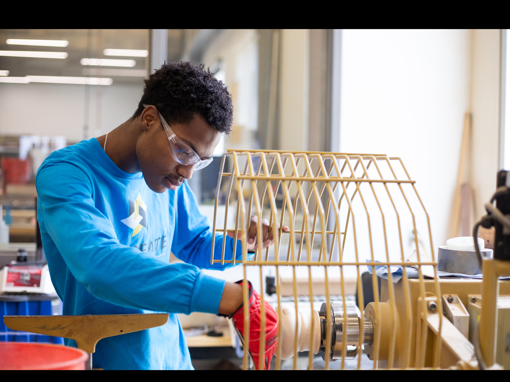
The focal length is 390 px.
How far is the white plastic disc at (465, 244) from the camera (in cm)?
104.1
